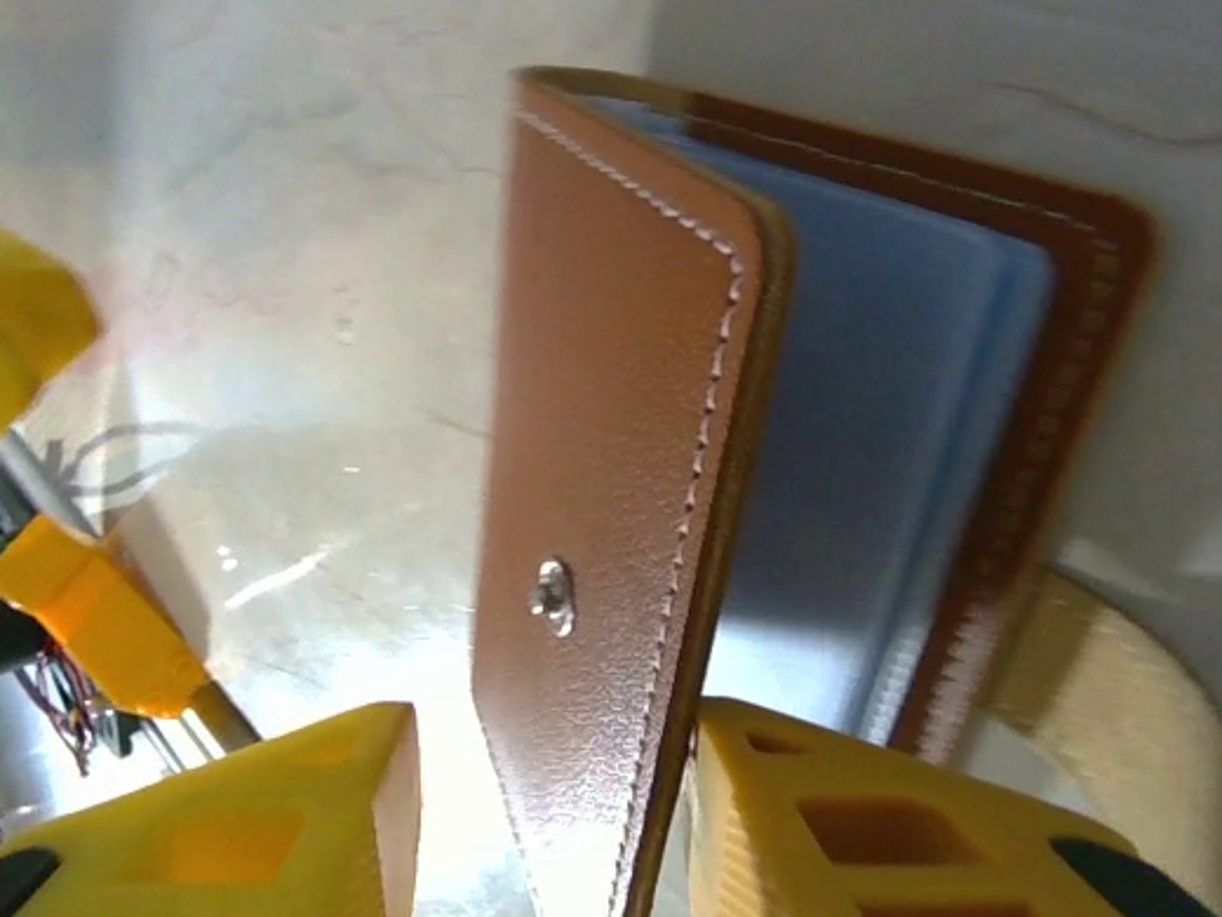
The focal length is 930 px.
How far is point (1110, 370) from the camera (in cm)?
9.4
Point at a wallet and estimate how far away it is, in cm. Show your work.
Pixel: (807, 351)
Endpoints: (487, 509), (1038, 551)
Size in the image = sqrt((1038 - 487)^2 + (551 - 509)^2) = 553 px
Physical size: about 7.3 cm
Depth = focal length * physical size / size in the image = 930 * 7.3 / 553 = 12.3 cm
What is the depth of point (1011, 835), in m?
0.06
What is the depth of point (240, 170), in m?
0.22
